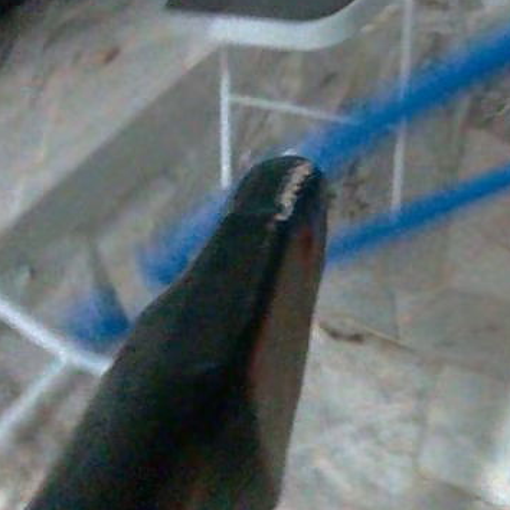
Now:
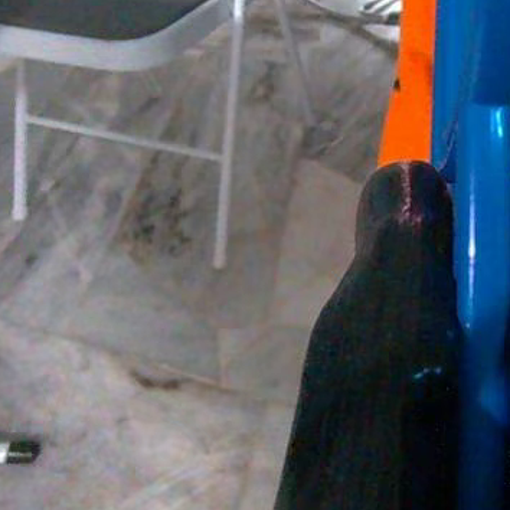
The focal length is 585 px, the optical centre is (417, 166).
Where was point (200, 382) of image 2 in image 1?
[381, 338]
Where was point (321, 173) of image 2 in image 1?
[489, 143]
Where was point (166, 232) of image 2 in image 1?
[346, 199]
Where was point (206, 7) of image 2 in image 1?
out of view
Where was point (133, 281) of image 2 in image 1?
hidden
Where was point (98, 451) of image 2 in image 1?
hidden
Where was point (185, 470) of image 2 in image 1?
[370, 416]
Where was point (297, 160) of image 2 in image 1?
[465, 129]
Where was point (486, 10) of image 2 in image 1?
moved
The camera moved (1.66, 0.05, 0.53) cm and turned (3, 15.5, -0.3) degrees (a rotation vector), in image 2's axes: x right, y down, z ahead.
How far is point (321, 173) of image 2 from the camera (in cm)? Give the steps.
In image 1: (489, 143)
Lens distortion: small
With the camera's turn undone = (489, 143) rotated by (-3, -15.5, 0.3) degrees = (330, 174)
Disparity in x = 330 - 321 = 9 px, too small to triangulate
Estimated depth ≈ 116.4 cm
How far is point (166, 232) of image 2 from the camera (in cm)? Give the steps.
In image 1: (346, 199)
Lens distortion: small
With the camera's turn undone = (346, 199) rotated by (-3, -15.5, 0.3) degrees = (175, 233)
Disparity in x = 175 - 166 = 9 px, too small to triangulate
Estimated depth ≈ 103.5 cm
